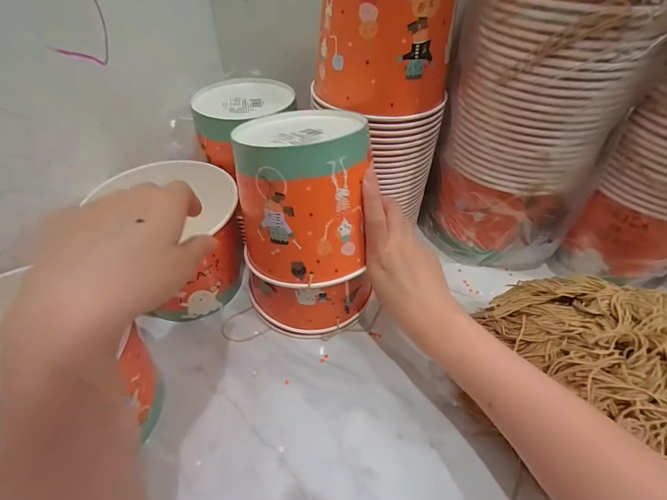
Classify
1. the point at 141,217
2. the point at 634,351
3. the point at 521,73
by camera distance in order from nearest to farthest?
1. the point at 141,217
2. the point at 634,351
3. the point at 521,73

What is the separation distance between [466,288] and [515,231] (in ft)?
0.312

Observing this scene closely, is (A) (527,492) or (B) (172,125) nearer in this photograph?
(A) (527,492)

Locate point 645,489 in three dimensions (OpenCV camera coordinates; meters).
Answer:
(0.195, 0.151, 0.216)

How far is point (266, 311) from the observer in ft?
1.321

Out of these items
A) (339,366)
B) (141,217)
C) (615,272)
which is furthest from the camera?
(615,272)

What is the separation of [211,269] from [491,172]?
33.0cm

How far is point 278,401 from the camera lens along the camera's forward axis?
1.180 feet

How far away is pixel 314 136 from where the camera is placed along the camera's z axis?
338 millimetres

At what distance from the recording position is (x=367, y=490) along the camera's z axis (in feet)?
0.999

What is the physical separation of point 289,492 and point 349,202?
0.872ft

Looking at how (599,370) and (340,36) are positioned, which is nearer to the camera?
(599,370)

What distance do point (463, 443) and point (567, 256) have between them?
29.3cm

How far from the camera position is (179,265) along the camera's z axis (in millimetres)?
212

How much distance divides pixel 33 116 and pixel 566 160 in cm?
51.8

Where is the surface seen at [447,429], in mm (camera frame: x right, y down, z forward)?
(113, 178, 341)

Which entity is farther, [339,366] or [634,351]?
[339,366]

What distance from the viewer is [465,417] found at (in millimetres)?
348

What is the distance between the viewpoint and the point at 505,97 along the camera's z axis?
1.096ft

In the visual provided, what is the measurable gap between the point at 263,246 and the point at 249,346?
5.36 inches

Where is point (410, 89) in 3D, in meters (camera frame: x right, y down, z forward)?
(0.080, -0.166, 0.355)

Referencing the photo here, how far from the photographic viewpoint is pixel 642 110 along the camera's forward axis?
33.8cm

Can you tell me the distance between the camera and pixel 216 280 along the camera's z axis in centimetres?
39.4
